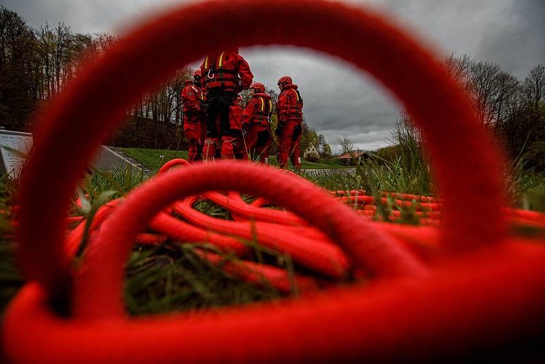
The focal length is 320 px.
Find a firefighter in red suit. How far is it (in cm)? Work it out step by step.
Position in the image: (223, 100)
Opposite edges: (222, 157), (226, 51)
Size in pixels = sqrt((226 - 222)**2 + (157 - 51)**2) = 106 px
True size ~ 162.0 cm
Distance = focal length * true size / size in pixels = 320 * 162.0 / 106 = 489.1 cm
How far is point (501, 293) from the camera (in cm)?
99.9
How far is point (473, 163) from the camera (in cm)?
111.4
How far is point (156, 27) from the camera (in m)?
1.082
